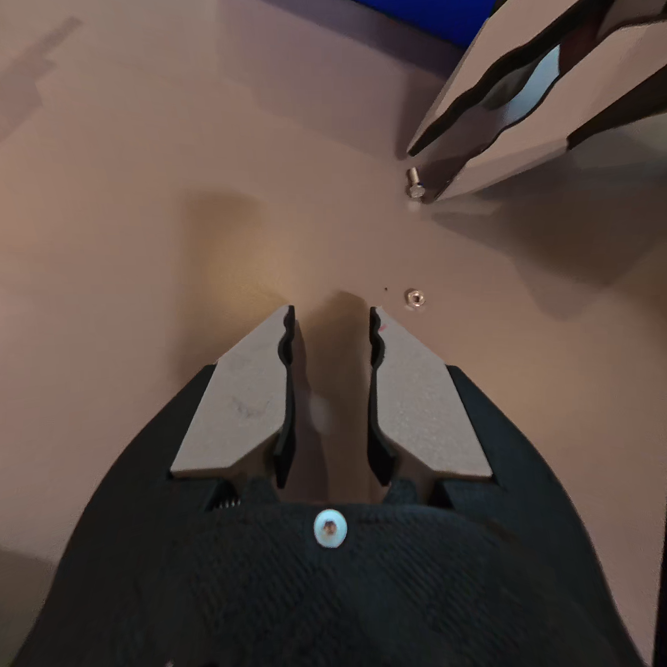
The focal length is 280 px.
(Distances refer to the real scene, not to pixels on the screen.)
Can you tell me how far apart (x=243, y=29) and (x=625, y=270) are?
32.4cm

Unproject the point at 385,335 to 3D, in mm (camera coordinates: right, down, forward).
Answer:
(20, 1, 108)

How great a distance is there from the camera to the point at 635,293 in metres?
0.188

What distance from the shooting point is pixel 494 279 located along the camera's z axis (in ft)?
0.593

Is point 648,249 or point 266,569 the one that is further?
point 648,249

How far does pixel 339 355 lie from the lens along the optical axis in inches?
6.30

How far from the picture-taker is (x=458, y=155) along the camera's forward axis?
0.201 meters

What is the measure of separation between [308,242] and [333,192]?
0.040 m

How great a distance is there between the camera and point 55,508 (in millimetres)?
130

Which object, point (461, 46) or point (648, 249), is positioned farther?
point (461, 46)

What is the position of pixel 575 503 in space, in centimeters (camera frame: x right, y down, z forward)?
(13.2, 9.3, 15.3)

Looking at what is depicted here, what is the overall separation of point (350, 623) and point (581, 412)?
0.191 m

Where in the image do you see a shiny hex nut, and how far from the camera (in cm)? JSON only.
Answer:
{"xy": [414, 298], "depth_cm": 17.3}

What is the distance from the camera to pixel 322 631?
3.9 centimetres

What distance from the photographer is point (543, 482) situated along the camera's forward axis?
0.061m

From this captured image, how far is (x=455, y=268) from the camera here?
0.590 ft

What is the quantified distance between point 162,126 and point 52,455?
202 millimetres

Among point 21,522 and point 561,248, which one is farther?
point 561,248
